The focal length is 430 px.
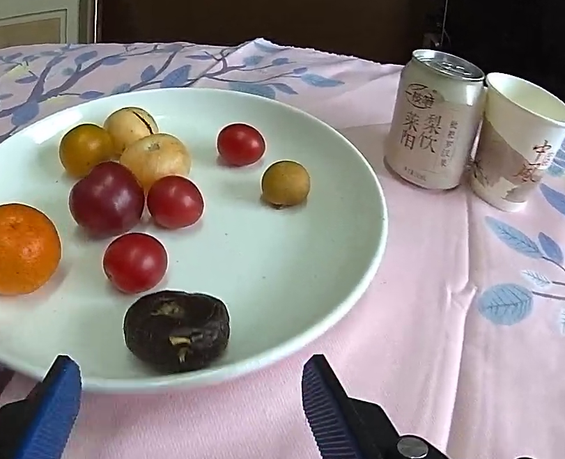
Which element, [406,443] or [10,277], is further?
[10,277]

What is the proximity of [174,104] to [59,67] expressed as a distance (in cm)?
22.7

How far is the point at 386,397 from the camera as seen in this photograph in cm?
17.8

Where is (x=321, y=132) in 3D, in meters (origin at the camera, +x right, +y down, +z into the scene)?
(0.028, -0.065, 0.284)

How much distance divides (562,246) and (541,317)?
0.258ft

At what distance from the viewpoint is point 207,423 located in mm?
160

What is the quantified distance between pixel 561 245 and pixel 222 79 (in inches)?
13.11

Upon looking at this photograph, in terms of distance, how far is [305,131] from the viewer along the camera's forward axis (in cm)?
29.1

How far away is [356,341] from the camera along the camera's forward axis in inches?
7.84

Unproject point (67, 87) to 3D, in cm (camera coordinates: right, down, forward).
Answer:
(-22.1, -15.6, 39.7)

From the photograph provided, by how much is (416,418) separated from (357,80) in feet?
1.166

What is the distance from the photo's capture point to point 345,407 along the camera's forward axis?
9.3 centimetres

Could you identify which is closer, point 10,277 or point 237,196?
point 10,277

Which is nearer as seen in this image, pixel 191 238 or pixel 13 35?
pixel 191 238

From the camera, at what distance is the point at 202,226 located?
24.4cm

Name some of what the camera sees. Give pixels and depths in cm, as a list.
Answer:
- chestnut (177,331): 15.7 cm

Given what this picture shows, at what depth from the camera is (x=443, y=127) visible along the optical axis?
26.8cm

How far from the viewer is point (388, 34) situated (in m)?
0.941
